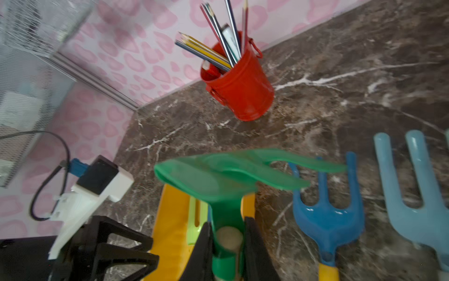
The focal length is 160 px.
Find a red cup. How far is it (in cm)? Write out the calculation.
Location: (242, 90)
Endpoints: (218, 100), (263, 72)
Span in the image = √((263 - 218)² + (100 - 72)²) = 53 px
Physical span ≈ 8.9 cm
Distance from the camera = focal length · physical span / span in the image = 160 · 8.9 / 53 = 26.9 cm
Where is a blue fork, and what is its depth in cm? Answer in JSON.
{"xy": [334, 226], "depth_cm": 17.5}
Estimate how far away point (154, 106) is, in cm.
63.5
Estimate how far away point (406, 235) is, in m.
0.15
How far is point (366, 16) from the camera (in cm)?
26.4
